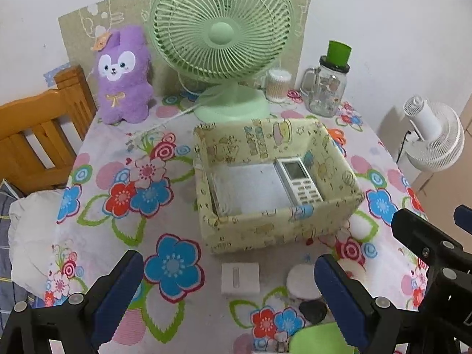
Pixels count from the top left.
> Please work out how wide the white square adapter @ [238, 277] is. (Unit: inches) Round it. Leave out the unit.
2
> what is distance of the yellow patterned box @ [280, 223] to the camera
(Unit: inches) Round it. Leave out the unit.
9
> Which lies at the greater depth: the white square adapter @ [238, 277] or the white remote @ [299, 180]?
white remote
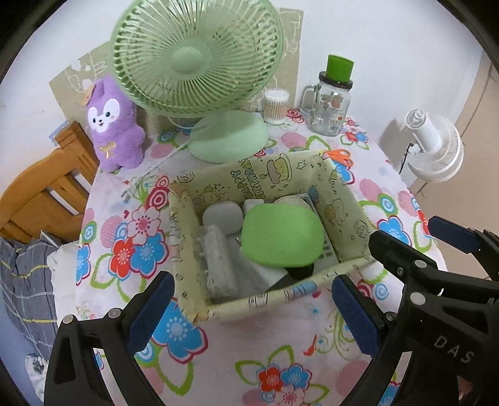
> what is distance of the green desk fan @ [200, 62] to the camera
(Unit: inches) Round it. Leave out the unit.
6
